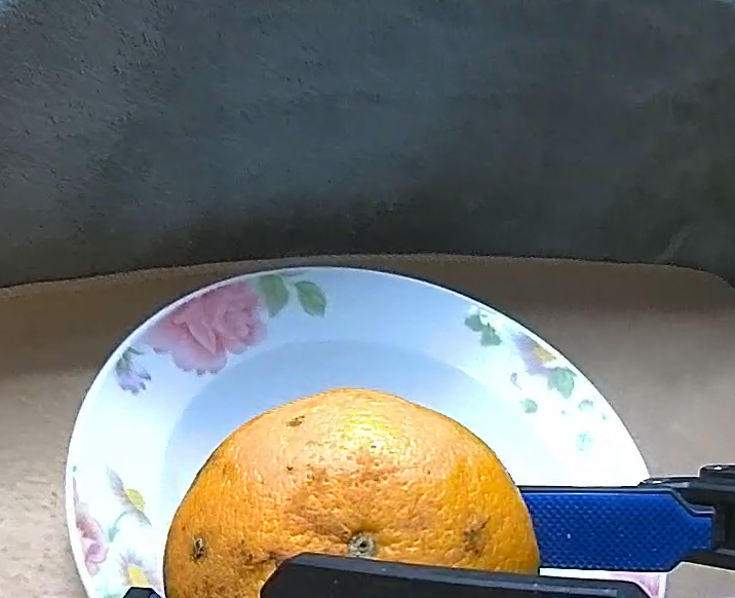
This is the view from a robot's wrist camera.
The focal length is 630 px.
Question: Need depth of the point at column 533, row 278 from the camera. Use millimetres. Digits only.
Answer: 300

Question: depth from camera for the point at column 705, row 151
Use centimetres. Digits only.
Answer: 30.0

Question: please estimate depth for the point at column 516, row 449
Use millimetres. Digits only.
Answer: 212

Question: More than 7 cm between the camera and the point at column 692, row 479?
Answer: Yes.

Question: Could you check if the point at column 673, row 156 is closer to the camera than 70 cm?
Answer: Yes.

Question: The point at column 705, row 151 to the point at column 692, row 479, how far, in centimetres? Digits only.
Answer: 24.4

